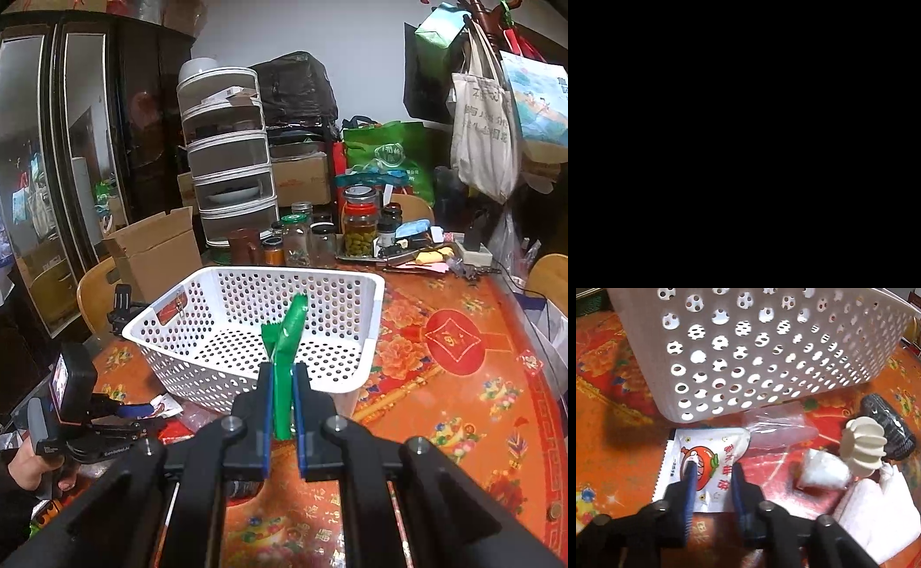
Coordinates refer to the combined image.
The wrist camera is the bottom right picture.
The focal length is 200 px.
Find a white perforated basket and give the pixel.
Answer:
(750,343)

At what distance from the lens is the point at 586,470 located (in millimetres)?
117

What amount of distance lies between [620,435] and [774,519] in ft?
0.464

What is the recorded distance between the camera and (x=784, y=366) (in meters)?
0.125

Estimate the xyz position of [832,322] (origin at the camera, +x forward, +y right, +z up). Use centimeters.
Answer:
(10.2, 5.5, 6.4)

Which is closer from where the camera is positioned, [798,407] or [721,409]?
[721,409]

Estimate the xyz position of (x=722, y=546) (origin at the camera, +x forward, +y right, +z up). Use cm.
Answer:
(10.8, -1.3, -7.6)

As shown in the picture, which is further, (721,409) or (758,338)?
(721,409)

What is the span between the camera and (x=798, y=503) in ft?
0.431

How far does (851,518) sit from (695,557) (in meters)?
0.099

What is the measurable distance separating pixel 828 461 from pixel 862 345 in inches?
3.93

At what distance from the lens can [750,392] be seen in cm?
13.9

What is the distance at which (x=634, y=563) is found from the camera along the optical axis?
1.73 inches

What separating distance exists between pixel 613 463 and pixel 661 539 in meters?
0.100

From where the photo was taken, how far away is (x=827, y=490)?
0.456ft

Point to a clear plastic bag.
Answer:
(775, 426)

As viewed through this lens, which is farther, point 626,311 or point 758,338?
point 758,338

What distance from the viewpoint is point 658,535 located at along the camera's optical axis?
6.1cm

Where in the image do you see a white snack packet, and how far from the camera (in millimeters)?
(709, 464), 129 millimeters

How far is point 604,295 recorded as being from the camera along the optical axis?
0.308m
